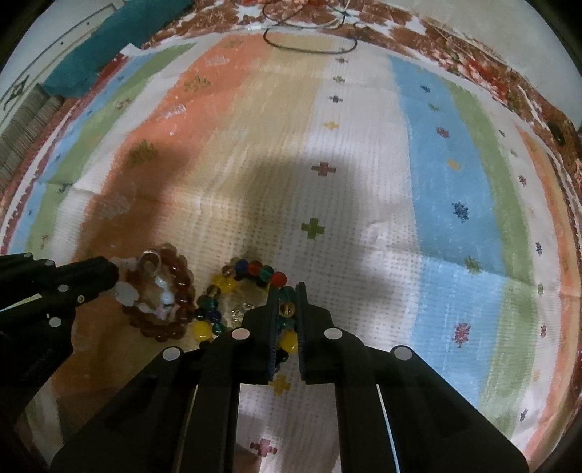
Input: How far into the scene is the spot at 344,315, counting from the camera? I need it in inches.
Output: 5.6 in.
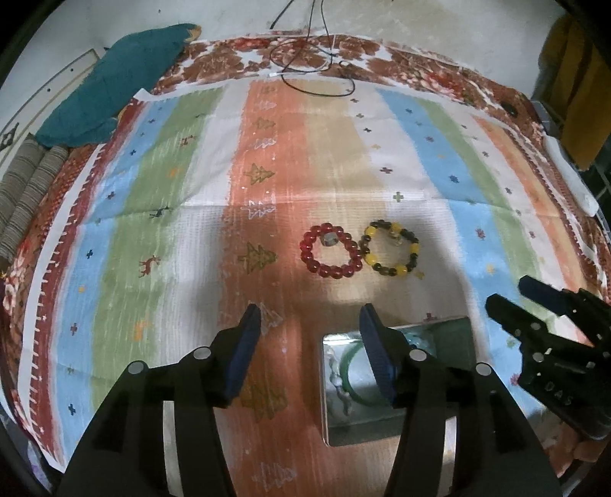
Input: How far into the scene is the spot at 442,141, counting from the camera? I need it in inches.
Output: 16.1 in.
